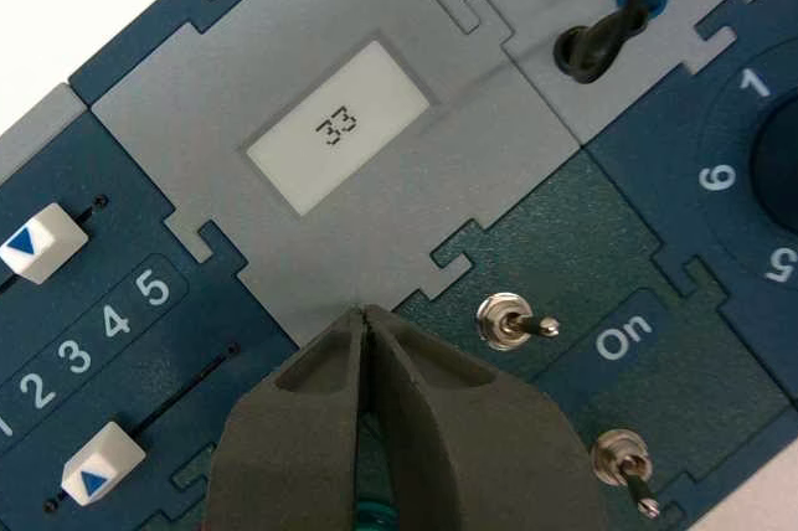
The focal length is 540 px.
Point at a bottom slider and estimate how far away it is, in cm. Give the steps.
Position in the image: (102, 464)
Edges: (82, 448), (117, 485)
Span in the image = √((117 - 82)² + (485 - 448)²) = 51 px
Actual span ≈ 1.4 cm
Distance = focal length × actual span / span in the image = 540 × 1.4 / 51 = 14.8 cm
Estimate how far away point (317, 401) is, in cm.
8.3
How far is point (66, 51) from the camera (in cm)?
15.0
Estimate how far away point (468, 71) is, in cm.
15.2
